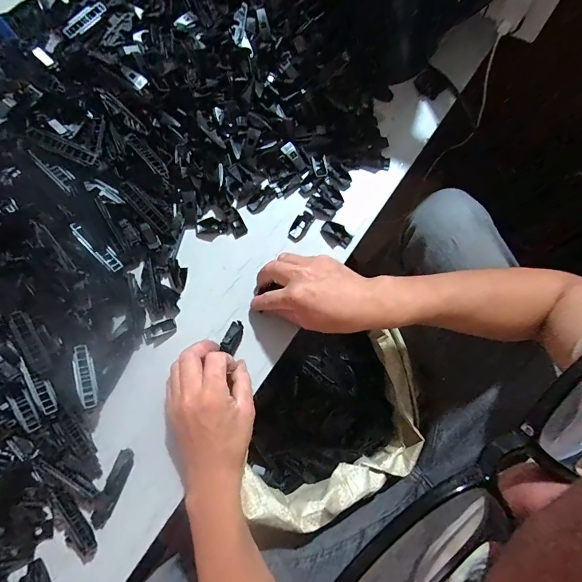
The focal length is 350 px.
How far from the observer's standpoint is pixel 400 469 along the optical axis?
525 millimetres

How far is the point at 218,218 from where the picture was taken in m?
0.473

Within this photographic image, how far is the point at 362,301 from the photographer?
37.6cm

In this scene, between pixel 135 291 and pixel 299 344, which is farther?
pixel 299 344

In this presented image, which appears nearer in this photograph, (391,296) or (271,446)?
(391,296)

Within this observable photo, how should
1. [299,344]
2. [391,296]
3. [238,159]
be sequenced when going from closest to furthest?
[391,296]
[238,159]
[299,344]

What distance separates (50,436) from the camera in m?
0.403

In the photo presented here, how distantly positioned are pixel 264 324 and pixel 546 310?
0.323m

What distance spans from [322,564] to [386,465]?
0.154 m

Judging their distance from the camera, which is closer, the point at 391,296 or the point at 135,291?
the point at 391,296

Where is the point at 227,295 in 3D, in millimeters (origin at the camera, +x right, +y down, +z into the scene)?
(-83, 6, 457)

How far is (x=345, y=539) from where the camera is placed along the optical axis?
0.471 metres

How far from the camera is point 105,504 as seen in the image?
0.390m

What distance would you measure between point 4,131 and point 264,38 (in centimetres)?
36.4

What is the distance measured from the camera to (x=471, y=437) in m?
0.476

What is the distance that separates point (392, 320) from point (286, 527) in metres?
0.289

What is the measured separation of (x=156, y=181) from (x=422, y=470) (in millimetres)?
543

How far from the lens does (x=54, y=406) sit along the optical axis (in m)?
0.401

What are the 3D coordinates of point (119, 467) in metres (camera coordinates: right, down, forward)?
(-0.193, 0.198, 0.393)

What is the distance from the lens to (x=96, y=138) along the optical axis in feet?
1.462

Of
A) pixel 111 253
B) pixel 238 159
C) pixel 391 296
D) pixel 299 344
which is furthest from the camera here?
pixel 299 344

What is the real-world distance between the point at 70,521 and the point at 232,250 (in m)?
0.357

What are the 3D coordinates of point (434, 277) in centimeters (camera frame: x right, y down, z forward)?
(16.1, -1.5, 39.2)
